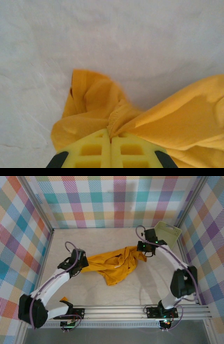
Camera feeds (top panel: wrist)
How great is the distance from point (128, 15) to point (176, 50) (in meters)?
0.125

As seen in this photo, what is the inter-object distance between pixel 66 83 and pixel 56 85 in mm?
15

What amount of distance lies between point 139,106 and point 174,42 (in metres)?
0.166

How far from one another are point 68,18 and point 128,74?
153 millimetres

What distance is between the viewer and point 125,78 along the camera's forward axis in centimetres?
25.2

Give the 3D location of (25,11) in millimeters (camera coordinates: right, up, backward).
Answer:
(-148, 127, -238)

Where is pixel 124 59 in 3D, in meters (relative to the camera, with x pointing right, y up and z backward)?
(0.028, 0.046, -0.260)

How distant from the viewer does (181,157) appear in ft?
0.672

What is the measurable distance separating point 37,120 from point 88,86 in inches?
3.58

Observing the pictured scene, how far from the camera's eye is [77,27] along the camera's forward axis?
9.99 inches

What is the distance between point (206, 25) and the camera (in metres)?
0.329

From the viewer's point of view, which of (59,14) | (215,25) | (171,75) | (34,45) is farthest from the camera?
(215,25)

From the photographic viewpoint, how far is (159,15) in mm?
303

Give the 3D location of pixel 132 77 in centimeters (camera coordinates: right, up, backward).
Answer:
(4.2, 1.3, -25.5)

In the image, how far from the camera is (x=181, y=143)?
0.200 m

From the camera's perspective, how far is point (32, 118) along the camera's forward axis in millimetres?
204

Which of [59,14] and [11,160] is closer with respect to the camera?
[11,160]

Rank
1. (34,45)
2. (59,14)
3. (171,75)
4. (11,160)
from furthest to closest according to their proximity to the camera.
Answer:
(171,75), (59,14), (34,45), (11,160)

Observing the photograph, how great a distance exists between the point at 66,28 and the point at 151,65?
174 mm

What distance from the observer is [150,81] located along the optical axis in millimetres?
262

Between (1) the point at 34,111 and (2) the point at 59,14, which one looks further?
(2) the point at 59,14

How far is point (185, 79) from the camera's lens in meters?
0.281

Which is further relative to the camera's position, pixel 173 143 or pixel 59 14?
pixel 59 14
